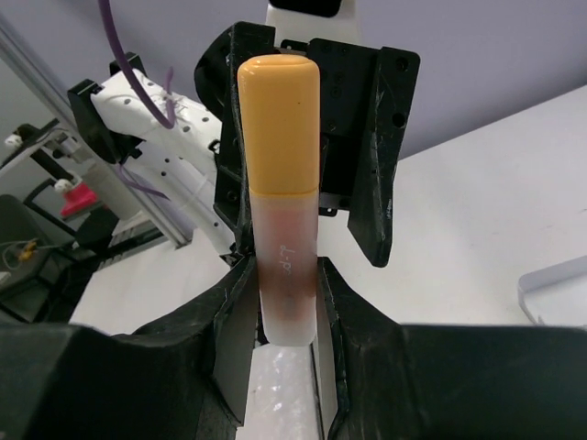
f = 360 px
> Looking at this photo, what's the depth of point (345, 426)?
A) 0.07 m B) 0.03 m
A
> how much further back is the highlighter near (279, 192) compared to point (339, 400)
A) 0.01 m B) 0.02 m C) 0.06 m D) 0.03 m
C
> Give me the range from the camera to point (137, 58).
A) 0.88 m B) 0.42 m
B
